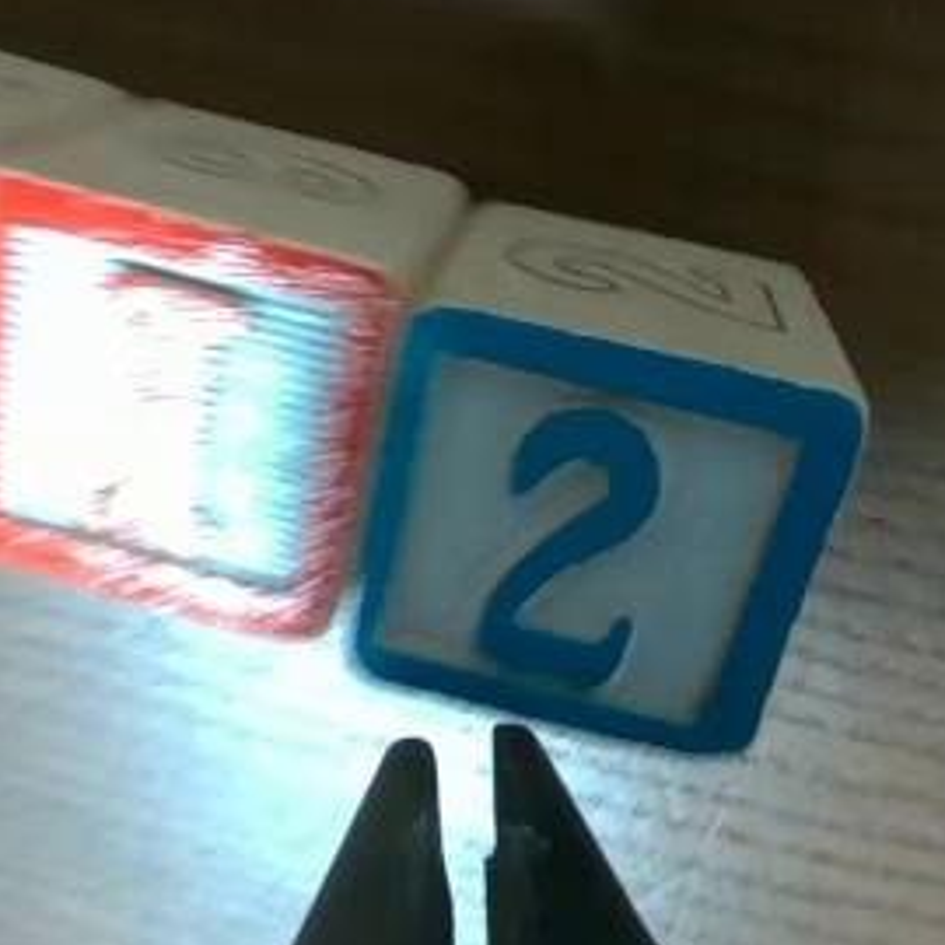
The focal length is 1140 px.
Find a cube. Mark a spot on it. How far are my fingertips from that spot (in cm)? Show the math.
Where the fingertips would meet: at (428, 831), depth ≈ 9.5 cm
Cube: at (624, 414), depth ≈ 7.1 cm
Ahead = object depth − fingertip depth = 7.1 − 9.5 = -2.4 cm
Right of the fingertips ≈ 1.2 cm
Down from the fingertips ≈ -3.5 cm
Total distance = √(ahead² + right² + down²) = √((-2.4)² + 1.2² + (-3.5)²) = 4.4 cm
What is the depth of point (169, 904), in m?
0.14
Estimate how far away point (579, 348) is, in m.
0.07
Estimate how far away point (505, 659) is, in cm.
7.8
